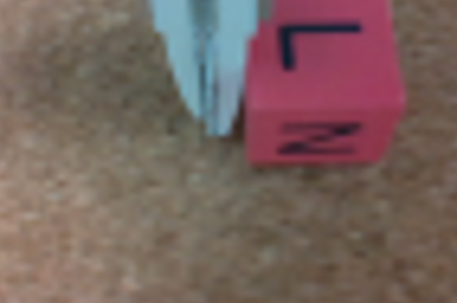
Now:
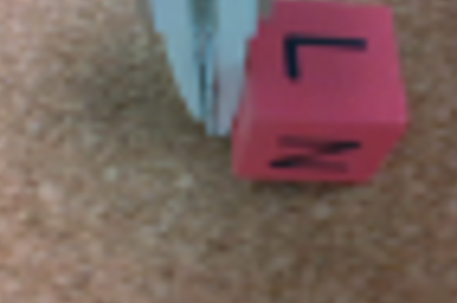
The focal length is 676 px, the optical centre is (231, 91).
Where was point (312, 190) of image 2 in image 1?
moved
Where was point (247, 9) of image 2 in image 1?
moved
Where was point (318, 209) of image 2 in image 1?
moved
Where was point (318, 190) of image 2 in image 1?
moved
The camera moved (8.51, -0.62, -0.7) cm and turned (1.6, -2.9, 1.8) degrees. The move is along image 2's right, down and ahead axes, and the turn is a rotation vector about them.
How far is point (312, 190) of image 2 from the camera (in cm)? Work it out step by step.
Match in image 1: it moved, so can't triangulate
Depth ≈ 18.2 cm
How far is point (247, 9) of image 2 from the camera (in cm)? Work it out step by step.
Match in image 1: it moved, so can't triangulate
Depth ≈ 21.0 cm
